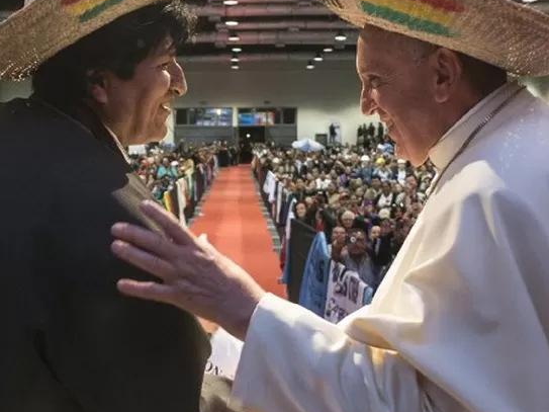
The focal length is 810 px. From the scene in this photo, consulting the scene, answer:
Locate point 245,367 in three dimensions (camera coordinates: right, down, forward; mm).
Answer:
(-47, 258, 1281)

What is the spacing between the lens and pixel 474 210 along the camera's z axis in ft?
4.24

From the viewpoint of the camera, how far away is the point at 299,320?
4.24 feet

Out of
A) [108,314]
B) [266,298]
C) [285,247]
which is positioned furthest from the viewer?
[285,247]

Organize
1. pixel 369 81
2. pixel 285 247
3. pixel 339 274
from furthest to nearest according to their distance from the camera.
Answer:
1. pixel 285 247
2. pixel 339 274
3. pixel 369 81

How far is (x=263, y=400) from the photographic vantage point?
127 cm

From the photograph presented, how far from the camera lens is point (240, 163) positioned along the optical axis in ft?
144

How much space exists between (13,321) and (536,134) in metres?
0.92

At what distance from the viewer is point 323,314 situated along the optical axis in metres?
6.55

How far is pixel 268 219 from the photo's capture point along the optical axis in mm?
18519

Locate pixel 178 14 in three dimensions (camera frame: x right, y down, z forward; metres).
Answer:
(-0.17, -0.33, 1.41)

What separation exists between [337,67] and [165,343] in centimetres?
4159

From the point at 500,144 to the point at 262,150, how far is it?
34.4 m

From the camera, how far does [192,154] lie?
31.7 m

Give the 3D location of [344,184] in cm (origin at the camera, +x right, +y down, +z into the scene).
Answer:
(153, -46, 1777)

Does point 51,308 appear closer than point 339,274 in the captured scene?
Yes

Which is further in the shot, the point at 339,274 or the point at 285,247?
the point at 285,247

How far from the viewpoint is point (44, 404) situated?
1155 millimetres

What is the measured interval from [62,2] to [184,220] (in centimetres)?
1499

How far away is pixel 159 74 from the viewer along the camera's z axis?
139 centimetres

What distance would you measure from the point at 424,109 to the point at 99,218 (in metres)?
0.74

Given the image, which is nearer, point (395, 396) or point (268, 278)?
point (395, 396)

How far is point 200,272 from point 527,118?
69 cm
